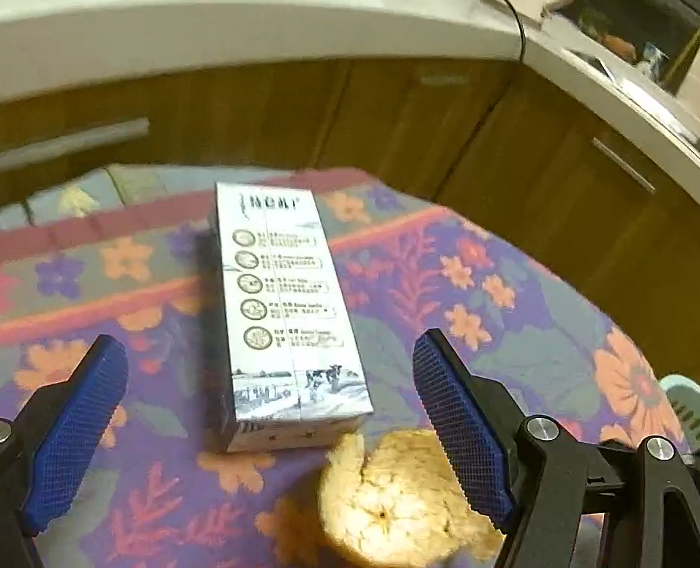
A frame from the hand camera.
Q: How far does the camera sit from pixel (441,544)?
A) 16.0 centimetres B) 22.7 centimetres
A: A
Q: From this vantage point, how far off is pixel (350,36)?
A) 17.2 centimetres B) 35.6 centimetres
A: B
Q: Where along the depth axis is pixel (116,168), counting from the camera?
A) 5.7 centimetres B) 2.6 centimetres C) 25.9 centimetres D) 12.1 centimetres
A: C
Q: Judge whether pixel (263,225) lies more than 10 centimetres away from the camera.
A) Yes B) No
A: A
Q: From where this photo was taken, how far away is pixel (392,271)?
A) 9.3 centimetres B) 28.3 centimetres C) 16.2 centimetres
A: B
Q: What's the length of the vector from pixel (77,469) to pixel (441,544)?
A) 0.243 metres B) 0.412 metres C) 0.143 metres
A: C
